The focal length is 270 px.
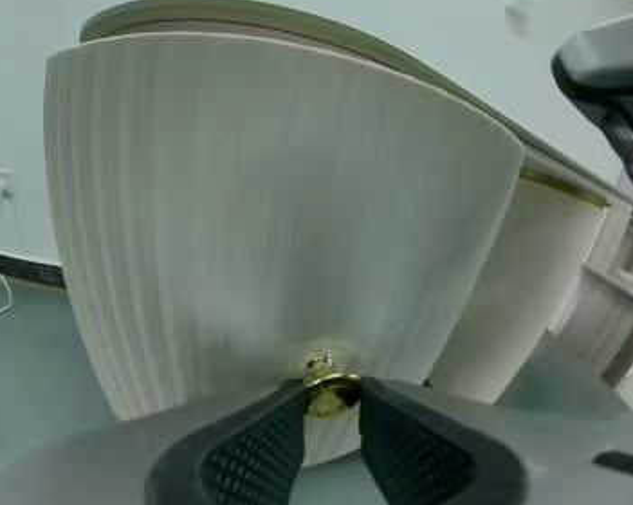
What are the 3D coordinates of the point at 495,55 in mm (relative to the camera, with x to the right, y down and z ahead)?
(616, -689, 707)

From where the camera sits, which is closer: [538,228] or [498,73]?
[538,228]

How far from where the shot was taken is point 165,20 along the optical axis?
147 mm

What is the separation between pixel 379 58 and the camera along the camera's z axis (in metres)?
0.183

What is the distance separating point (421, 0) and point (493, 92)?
1.317ft

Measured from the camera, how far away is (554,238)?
19.80 inches

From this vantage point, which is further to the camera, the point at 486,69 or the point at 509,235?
the point at 486,69

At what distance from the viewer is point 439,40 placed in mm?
686

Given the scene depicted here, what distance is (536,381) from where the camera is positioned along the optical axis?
3.145 ft

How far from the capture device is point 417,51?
2.289 ft

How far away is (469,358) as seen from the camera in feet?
2.192

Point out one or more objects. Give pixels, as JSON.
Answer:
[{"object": "brass knob", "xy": [329, 379]}]

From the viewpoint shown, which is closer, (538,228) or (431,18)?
(538,228)

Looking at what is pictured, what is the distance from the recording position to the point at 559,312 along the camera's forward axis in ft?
3.985

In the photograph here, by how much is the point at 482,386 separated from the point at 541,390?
631 millimetres

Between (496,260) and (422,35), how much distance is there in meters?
0.722

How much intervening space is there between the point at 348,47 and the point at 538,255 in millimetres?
636

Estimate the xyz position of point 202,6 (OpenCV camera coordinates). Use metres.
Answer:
(-0.079, -0.166, 0.138)
